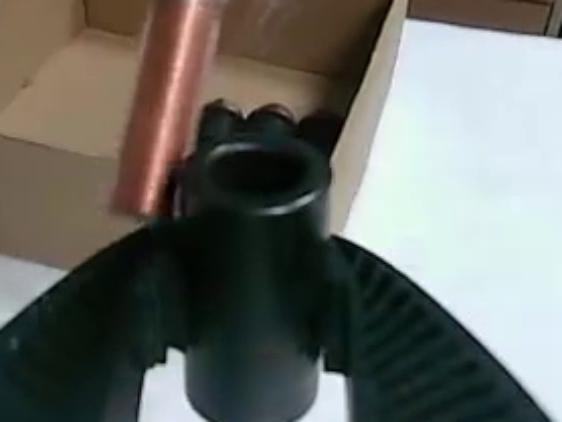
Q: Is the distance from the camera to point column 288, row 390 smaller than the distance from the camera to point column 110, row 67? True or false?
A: True.
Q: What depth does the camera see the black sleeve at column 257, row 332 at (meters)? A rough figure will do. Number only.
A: 0.12
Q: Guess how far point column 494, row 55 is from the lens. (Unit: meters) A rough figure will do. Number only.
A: 0.43
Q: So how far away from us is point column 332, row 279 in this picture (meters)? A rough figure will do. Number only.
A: 0.12
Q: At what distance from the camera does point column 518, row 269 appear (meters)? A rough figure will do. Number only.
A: 0.32
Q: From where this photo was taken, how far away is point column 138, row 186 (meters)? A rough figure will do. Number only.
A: 0.12
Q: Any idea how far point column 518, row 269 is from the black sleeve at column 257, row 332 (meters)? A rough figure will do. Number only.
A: 0.21
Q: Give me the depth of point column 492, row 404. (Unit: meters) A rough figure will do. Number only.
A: 0.10
